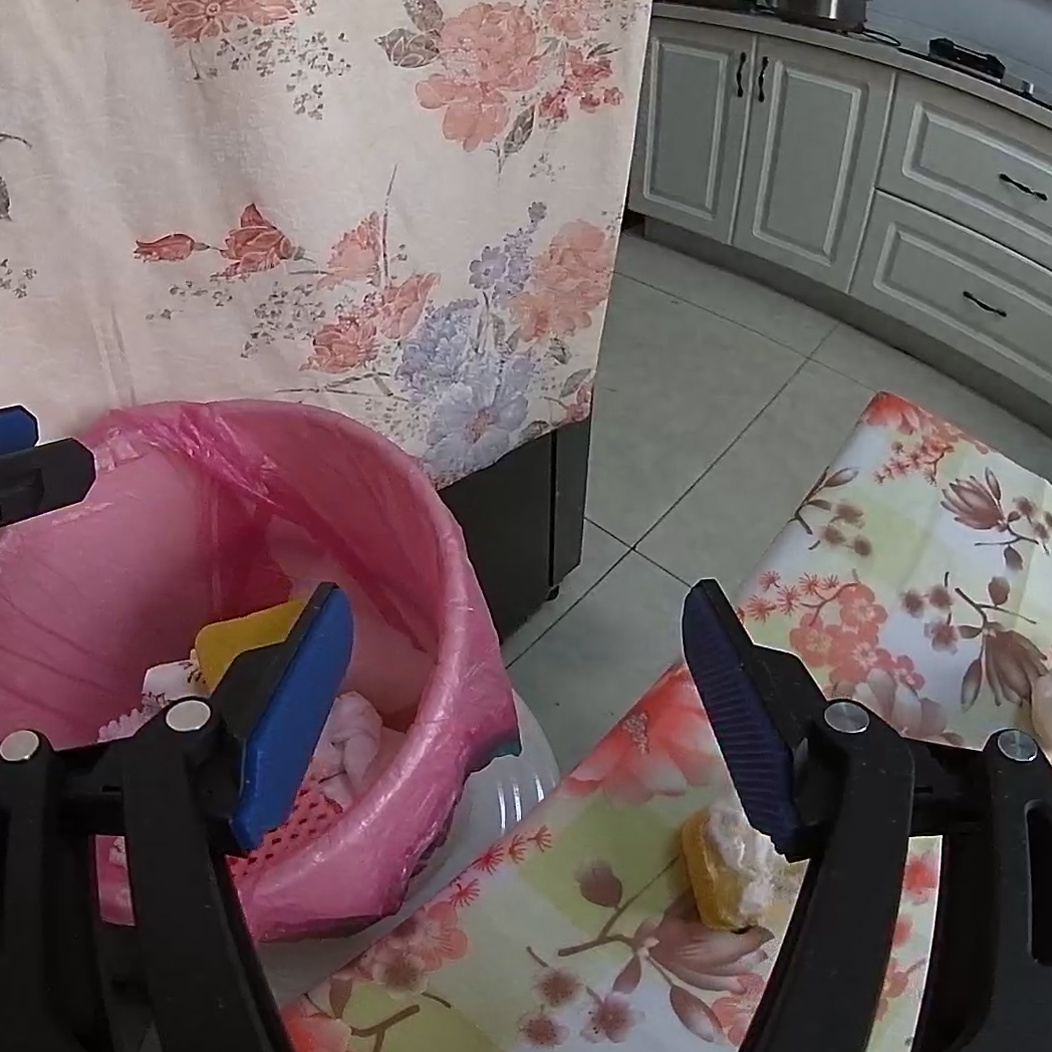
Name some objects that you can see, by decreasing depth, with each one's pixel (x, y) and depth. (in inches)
- white kitchen cabinet: [698, 80], 56.8 in
- white kitchen cabinet: [818, 121], 50.3 in

